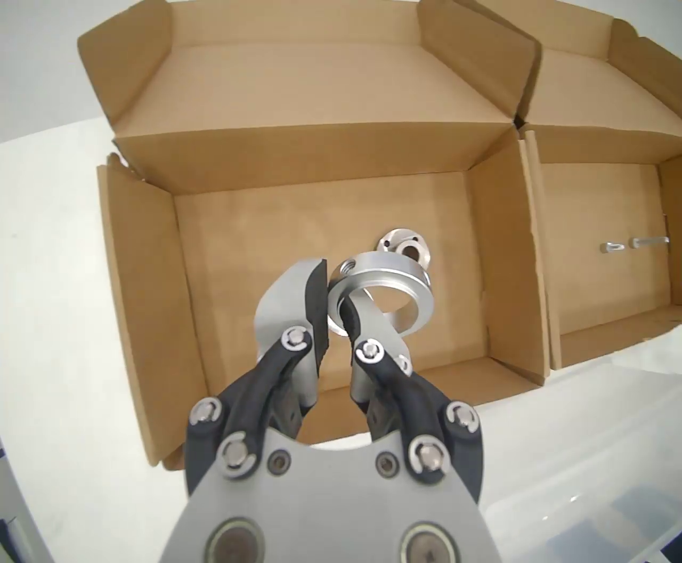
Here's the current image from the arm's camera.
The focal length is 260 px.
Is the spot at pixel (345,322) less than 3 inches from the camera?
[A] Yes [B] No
B
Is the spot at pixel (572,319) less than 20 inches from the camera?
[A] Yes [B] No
A
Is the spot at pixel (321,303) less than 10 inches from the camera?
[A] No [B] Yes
B
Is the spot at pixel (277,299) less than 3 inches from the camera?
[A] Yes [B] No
B
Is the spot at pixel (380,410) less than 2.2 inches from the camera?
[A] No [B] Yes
A
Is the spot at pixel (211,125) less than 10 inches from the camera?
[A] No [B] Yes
B
